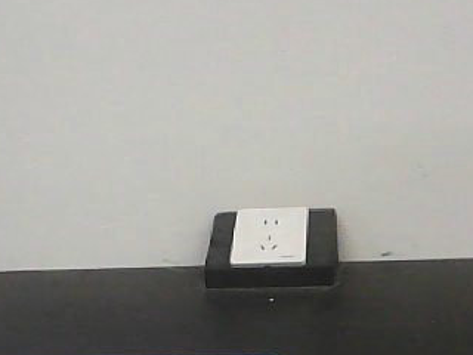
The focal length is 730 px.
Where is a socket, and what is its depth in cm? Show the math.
Pixel: (271, 237)
Endpoints: (234, 237), (306, 237)
Size in the image = 306 - 234 = 72 px
True size: about 8.4 cm
Depth = focal length * true size / size in the image = 730 * 8.4 / 72 = 85.2 cm
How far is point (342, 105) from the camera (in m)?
0.837
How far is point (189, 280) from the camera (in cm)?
85.4
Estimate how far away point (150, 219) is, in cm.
90.8
